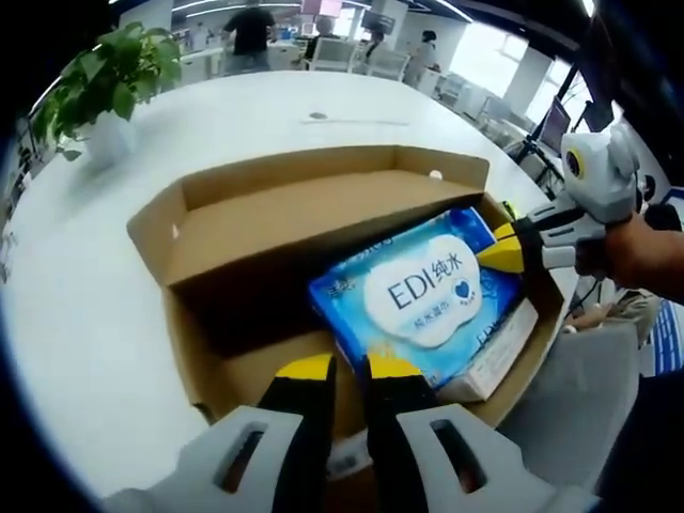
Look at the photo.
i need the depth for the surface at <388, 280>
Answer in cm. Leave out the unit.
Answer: 15.7
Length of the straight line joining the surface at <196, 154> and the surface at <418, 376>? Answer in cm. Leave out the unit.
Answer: 41.2
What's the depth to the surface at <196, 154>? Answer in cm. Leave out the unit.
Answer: 28.4
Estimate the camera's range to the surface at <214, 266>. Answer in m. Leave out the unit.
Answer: 0.103
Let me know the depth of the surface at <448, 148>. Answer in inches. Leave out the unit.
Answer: 19.0
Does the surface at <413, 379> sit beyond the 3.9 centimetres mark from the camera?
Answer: Yes
